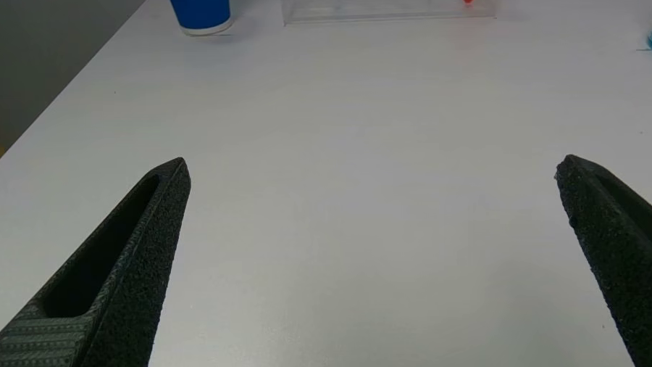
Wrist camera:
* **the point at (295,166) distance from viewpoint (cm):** 34
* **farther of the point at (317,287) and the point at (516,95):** point at (516,95)
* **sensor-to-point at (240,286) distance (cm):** 26
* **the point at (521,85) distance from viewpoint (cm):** 40
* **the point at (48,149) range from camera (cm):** 38
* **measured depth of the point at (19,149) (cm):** 38
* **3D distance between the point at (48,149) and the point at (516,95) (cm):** 39
